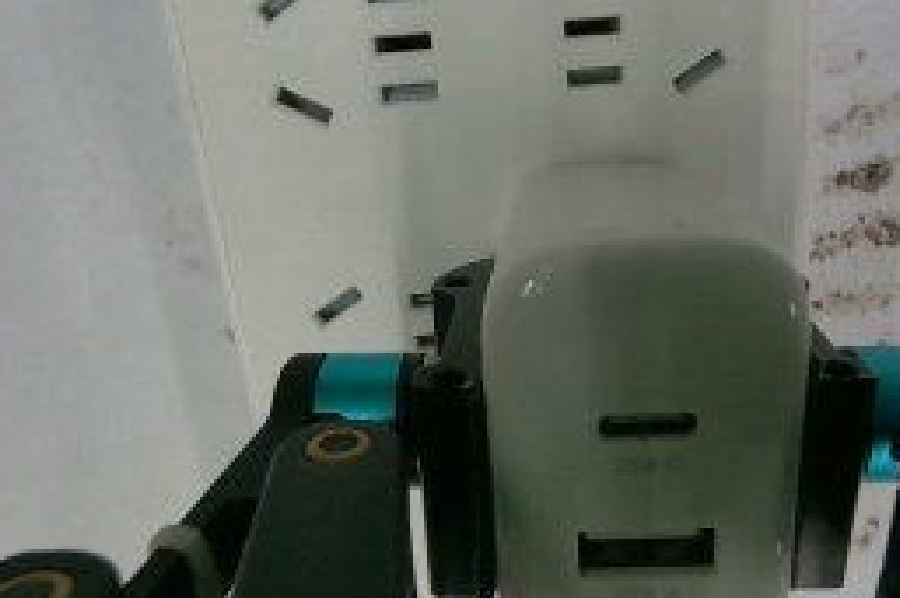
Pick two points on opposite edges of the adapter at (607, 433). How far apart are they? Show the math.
Actual size ≈ 3.1 cm
Opposite edges: (492, 433), (800, 433)
Size in pixels = 800 - 492 = 308 px
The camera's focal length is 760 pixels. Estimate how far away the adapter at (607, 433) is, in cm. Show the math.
Distance from the camera = focal length * actual size / size in pixels = 760 * 3.1 / 308 = 7.6 cm
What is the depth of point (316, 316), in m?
0.112
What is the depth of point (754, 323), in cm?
7.3
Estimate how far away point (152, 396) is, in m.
0.144
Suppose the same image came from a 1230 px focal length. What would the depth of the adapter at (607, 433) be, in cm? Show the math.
Distance from the camera = focal length * actual size / size in pixels = 1230 * 3.1 / 308 = 12.4 cm
